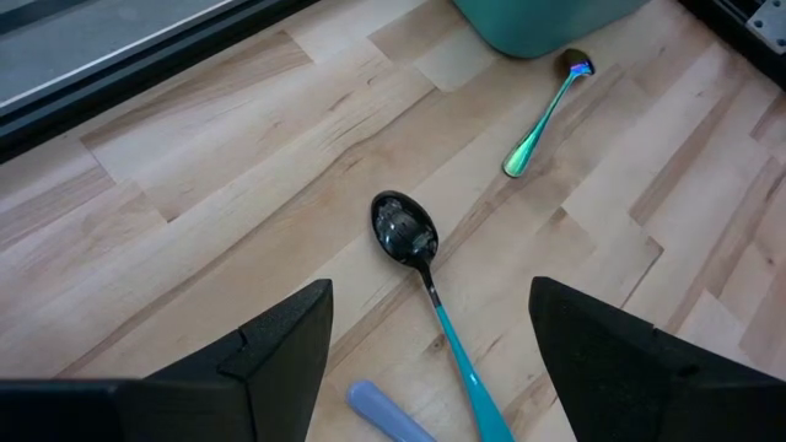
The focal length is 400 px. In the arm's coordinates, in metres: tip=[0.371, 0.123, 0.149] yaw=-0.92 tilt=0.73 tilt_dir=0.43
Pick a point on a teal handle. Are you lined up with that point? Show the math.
Teal handle: pixel (466, 367)
Going straight down, the gripper lands at: (364, 341)
Gap right in the image ≈ 0.066 m
Gap up in the image ≈ -0.017 m
Image right, in the arm's axes = (cos(yaw), sin(yaw)) = (cos(-0.92), sin(-0.92)) = (0.606, -0.796)
Image up, in the arm's axes = (-sin(yaw), cos(yaw)) = (0.796, 0.606)
Move = gap right × image right + gap up × image up = 0.066 × (0.606, -0.796) + (-0.017) × (0.796, 0.606) = (0.026, -0.063) m
New position = tip + move = (0.371, 0.123) + (0.026, -0.063) = (0.397, 0.060) m
Length of the move = √(0.026² + (-0.063)²) = 0.068 m
Lined up (within 0.02 m)? 0.068 ≥ 0.02, so no
